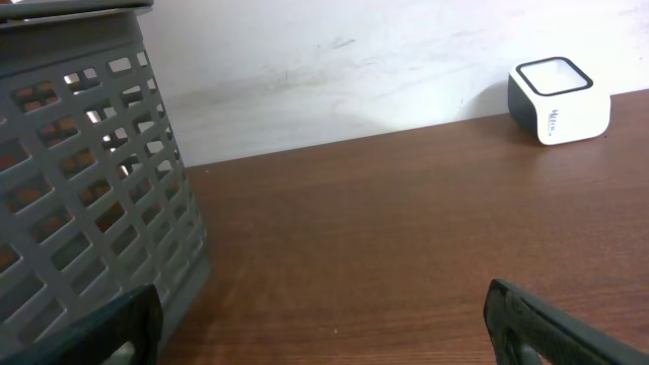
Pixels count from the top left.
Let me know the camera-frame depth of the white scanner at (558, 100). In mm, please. 431 millimeters
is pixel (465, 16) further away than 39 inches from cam no
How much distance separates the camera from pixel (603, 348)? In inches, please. 2.4 inches
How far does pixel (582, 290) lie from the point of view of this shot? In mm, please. 264 millimeters
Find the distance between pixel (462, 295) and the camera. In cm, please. 28.6 centimeters
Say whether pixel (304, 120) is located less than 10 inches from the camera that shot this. no
